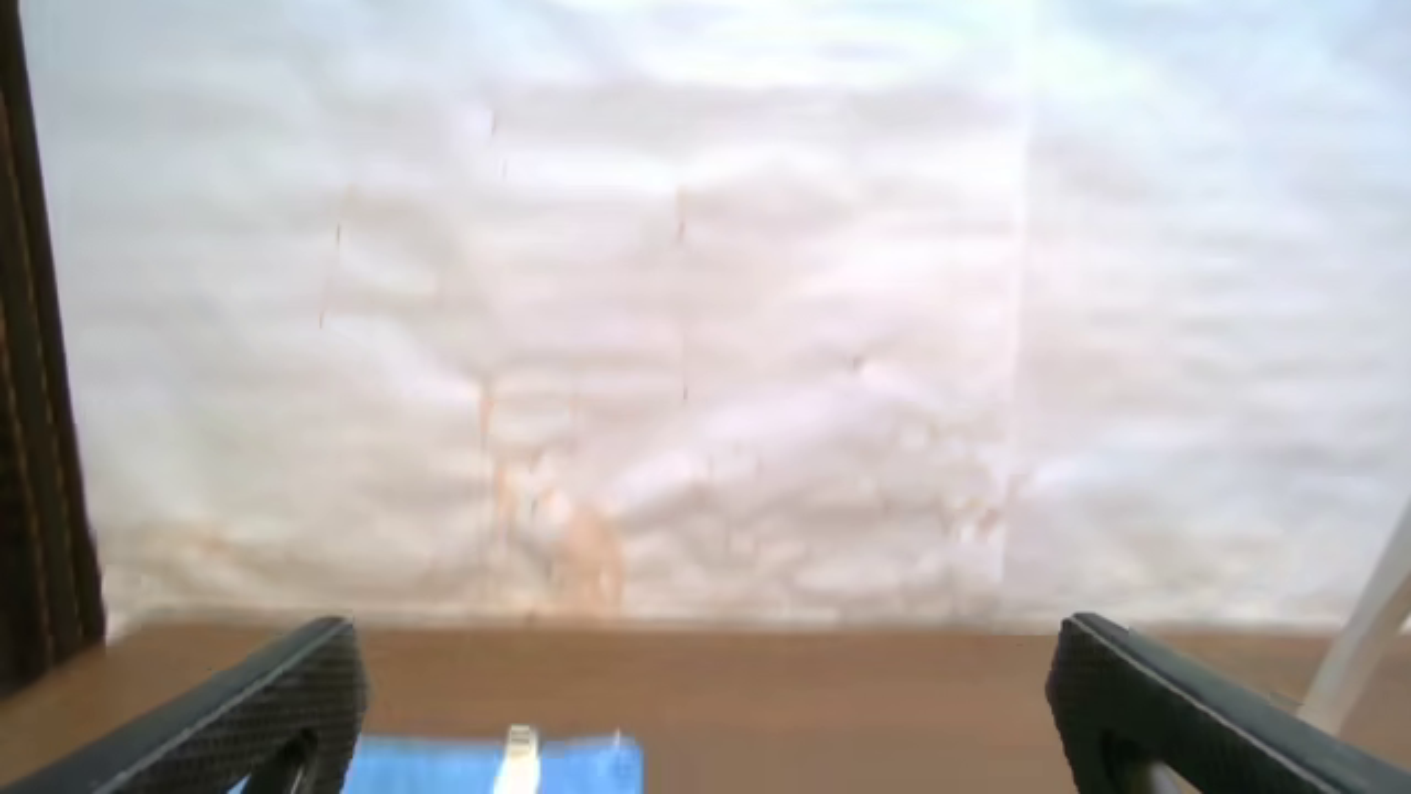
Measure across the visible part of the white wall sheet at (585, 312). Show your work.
True size: about 84.6 cm
Endpoints: (65, 312), (1017, 312)
Apparent size = 1017 - 65 = 952 px
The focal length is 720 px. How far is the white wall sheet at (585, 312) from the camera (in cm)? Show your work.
Distance = focal length * true size / apparent size = 720 * 84.6 / 952 = 64.0 cm
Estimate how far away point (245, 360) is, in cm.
63.8
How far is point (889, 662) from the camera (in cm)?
61.3
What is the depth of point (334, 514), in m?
0.663
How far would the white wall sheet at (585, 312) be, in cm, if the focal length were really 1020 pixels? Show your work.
Distance = focal length * true size / apparent size = 1020 * 84.6 / 952 = 90.6 cm
